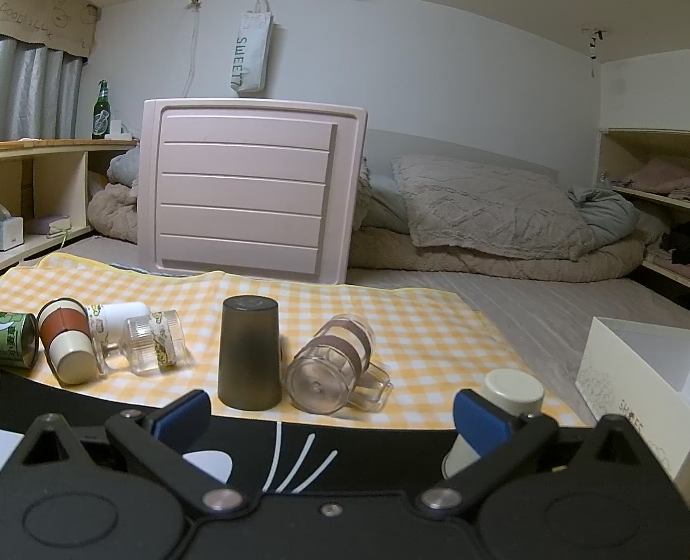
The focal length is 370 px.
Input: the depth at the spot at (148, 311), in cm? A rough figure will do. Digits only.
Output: 50
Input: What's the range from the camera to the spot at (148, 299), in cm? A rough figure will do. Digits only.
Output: 64
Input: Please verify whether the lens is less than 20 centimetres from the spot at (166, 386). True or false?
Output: False.
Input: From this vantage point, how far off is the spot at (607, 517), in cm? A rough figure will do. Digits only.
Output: 4
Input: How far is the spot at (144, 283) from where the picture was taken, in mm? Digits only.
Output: 697
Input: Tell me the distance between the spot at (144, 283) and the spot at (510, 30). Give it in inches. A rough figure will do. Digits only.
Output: 63
